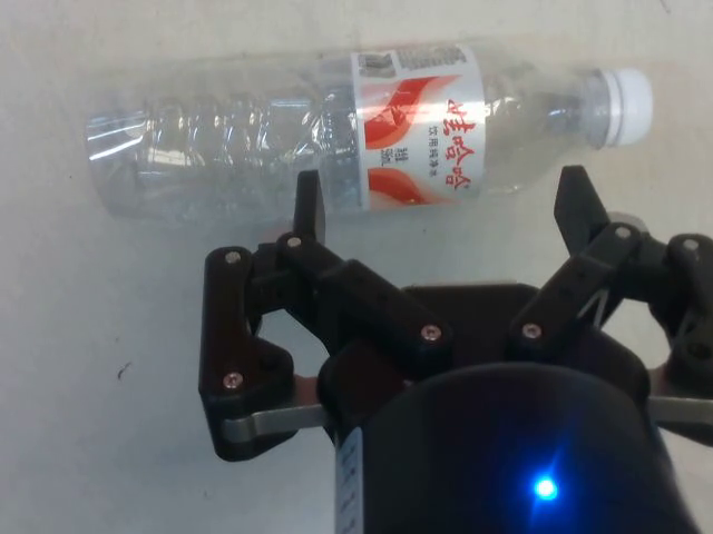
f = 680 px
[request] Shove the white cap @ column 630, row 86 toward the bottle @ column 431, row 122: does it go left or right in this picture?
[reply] left
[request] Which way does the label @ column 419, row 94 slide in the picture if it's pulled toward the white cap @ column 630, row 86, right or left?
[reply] right
